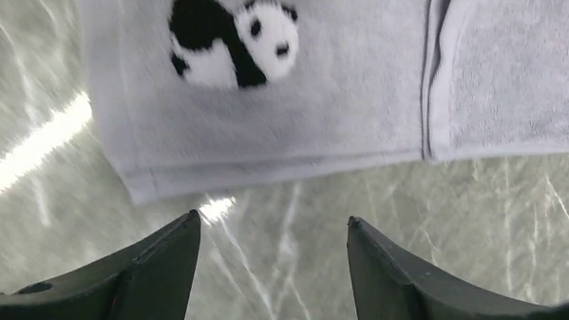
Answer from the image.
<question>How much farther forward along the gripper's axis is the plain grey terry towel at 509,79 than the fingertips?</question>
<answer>That'd be 14 cm.</answer>
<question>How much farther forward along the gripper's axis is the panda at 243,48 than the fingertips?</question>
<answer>That'd be 9 cm.</answer>
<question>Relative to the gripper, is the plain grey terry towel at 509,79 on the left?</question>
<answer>No.</answer>
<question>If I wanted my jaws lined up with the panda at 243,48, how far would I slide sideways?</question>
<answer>Should be 2 cm left.</answer>
